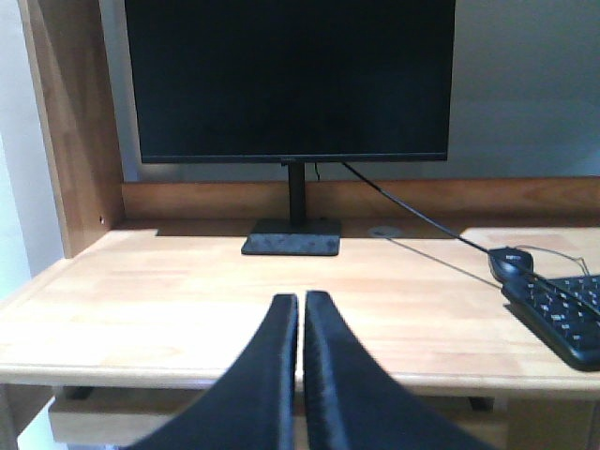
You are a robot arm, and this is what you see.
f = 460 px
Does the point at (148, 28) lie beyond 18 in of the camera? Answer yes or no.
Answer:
Yes.
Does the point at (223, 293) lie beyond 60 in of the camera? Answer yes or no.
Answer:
No.
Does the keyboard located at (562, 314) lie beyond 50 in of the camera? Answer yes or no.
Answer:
No.
